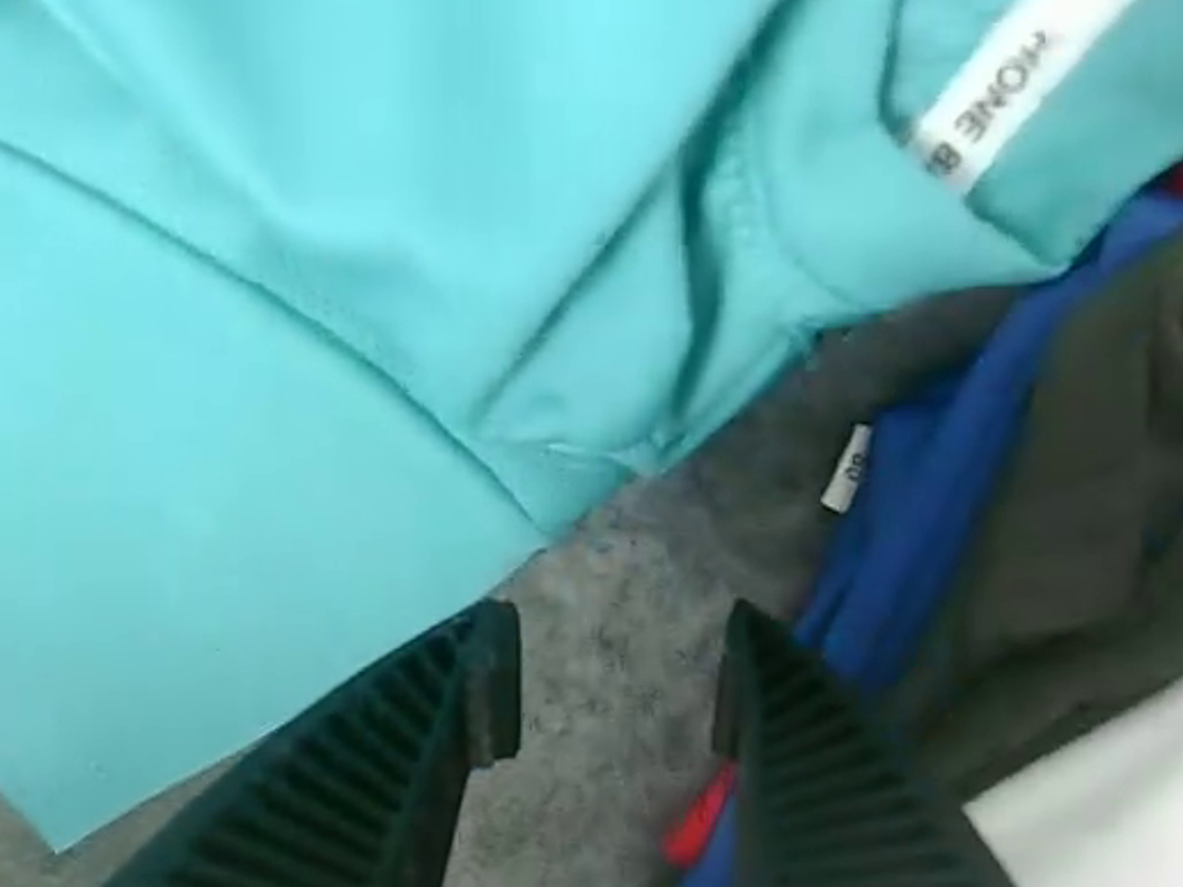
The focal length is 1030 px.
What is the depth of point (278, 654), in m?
0.172
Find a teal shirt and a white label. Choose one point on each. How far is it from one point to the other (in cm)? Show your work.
Teal shirt: at (290, 257), depth ~ 14.7 cm
White label: at (847, 477), depth ~ 16.4 cm
Offset in the image plane ~ 8.9 cm
Depth offset = 16.4 - 14.7 = 1.7 cm
Distance = sqrt(offset in the image plane**2 + depth offset**2) = sqrt(8.9**2 + 1.7**2) = 9.1 cm
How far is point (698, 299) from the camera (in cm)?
14.7
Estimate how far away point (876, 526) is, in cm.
13.8
